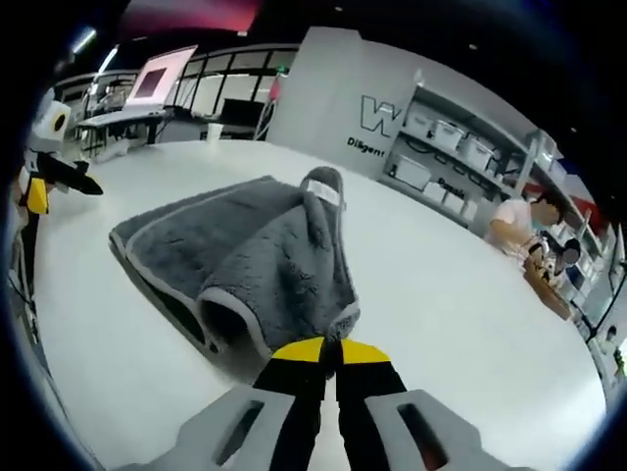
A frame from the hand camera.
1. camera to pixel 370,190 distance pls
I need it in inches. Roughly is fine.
30 in
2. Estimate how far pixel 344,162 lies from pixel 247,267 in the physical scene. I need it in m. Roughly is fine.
2.76 m
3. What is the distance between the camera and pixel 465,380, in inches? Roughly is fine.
6 in
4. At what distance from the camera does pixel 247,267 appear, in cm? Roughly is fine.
13 cm
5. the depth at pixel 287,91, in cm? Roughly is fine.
228 cm
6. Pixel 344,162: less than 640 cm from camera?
yes
